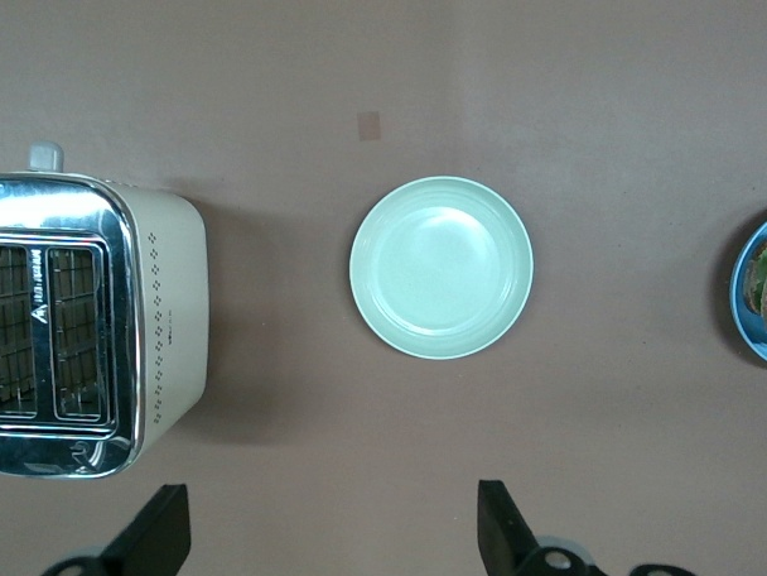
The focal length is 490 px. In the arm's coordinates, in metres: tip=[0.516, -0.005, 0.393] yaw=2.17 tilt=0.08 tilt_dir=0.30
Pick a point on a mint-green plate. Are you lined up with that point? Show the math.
Mint-green plate: at (440, 264)
Going straight down, the gripper lands at: (366, 308)
Error right in the picture ~ 0.083 m
Error up in the picture ~ 0.046 m
Picture right, in the arm's axes = (cos(yaw), sin(yaw)) = (cos(2.17), sin(2.17)) = (-0.564, 0.826)
Picture up, in the arm's axes = (-sin(yaw), cos(yaw)) = (-0.826, -0.564)
Move = error right * picture right + error up * picture up = 0.083 * (-0.564, 0.826) + 0.046 * (-0.826, -0.564) = (-0.085, 0.043) m
Goal = tip + move = (0.516, -0.005) + (-0.085, 0.043) = (0.431, 0.038) m
Length of the move = sqrt((-0.085)**2 + 0.043**2) = 0.095 m
Lined up (within 0.02 m)? 0.095 >= 0.02, so no
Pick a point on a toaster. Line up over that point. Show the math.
Toaster: at (83, 302)
Going straight down, the gripper lands at: (366, 308)
Error right in the picture ~ -0.232 m
Error up in the picture ~ 0.031 m
Picture right, in the arm's axes = (cos(yaw), sin(yaw)) = (cos(2.17), sin(2.17)) = (-0.564, 0.826)
Picture up, in the arm's axes = (-sin(yaw), cos(yaw)) = (-0.826, -0.564)
Move = error right * picture right + error up * picture up = -0.232 * (-0.564, 0.826) + 0.031 * (-0.826, -0.564) = (0.105, -0.209) m
Goal = tip + move = (0.516, -0.005) + (0.105, -0.209) = (0.621, -0.214) m
Length of the move = sqrt(0.105**2 + (-0.209)**2) = 0.234 m
Already lined up (within 0.02 m)? 0.234 >= 0.02, so no
